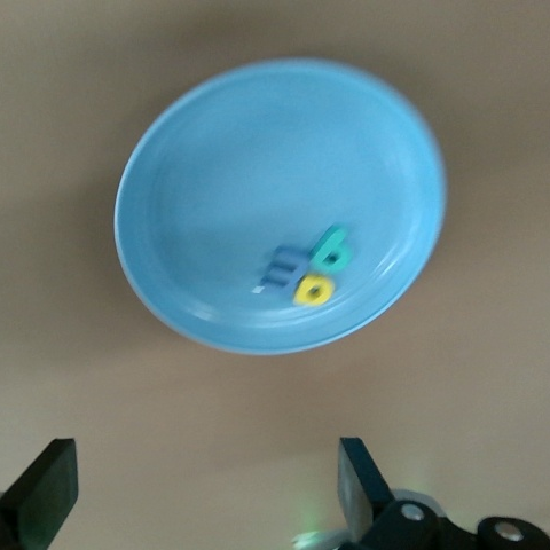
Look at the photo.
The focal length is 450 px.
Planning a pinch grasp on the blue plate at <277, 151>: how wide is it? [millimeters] About 192 millimeters.
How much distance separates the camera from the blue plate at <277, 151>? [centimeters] About 26.1 centimeters.
